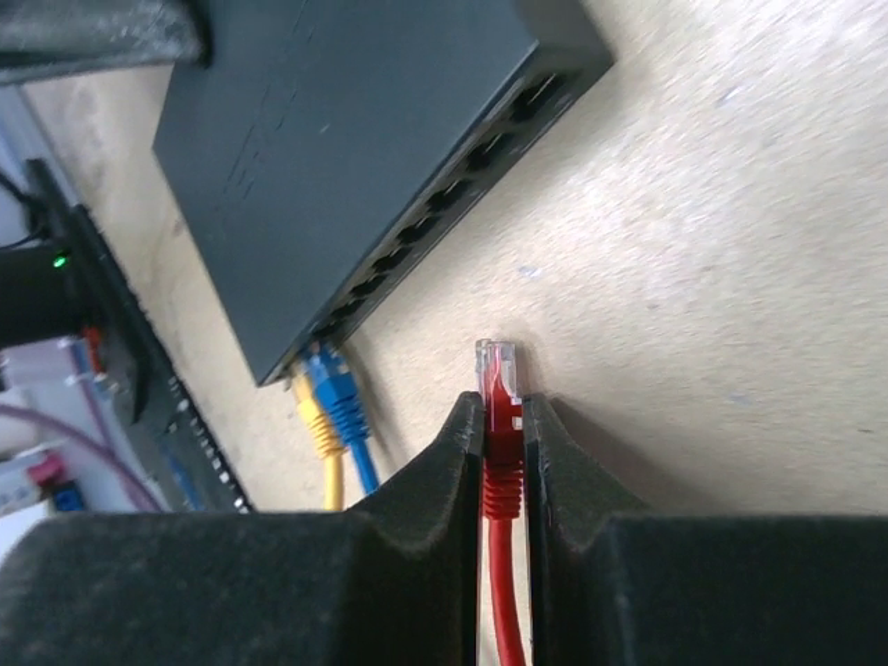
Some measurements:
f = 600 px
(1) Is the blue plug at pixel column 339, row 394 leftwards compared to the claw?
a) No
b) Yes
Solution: b)
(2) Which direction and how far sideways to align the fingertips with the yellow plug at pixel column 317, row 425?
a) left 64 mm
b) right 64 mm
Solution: a)
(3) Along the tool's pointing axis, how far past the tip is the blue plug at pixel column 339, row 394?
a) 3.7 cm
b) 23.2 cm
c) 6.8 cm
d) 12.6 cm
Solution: a)
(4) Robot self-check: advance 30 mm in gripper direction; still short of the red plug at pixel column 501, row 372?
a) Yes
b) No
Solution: b)
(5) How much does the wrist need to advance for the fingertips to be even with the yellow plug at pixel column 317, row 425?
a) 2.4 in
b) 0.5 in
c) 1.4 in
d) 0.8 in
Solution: c)
